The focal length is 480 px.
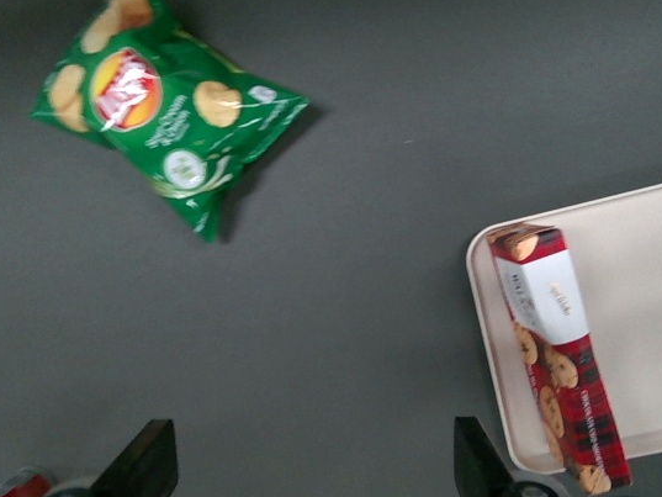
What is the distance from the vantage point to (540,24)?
44.0cm

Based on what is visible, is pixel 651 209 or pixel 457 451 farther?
pixel 651 209

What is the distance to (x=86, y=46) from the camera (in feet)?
1.462

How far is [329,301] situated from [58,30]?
0.379 meters

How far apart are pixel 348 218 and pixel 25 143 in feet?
1.113

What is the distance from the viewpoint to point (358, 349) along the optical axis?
1.596 ft

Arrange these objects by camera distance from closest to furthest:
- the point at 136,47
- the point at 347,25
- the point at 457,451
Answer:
the point at 457,451
the point at 136,47
the point at 347,25

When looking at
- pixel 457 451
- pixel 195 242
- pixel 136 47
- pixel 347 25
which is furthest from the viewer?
pixel 195 242

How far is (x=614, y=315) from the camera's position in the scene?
455 millimetres

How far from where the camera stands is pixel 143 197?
1.618ft

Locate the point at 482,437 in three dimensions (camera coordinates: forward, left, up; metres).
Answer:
(0.127, -0.041, -0.052)

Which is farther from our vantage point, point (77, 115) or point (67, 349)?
point (67, 349)

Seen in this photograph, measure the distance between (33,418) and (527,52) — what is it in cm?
63.8

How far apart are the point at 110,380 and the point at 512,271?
0.427 m

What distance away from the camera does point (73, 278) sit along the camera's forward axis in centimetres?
51.0

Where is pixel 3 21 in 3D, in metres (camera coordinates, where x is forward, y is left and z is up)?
(0.490, 0.323, 0.223)

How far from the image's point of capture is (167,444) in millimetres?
141

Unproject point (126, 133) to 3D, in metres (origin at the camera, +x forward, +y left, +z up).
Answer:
(0.437, 0.183, 0.102)

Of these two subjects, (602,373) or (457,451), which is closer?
(457,451)

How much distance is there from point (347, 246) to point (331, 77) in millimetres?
163

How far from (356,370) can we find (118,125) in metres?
0.324

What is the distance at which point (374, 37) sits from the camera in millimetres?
456

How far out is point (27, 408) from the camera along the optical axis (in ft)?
1.739
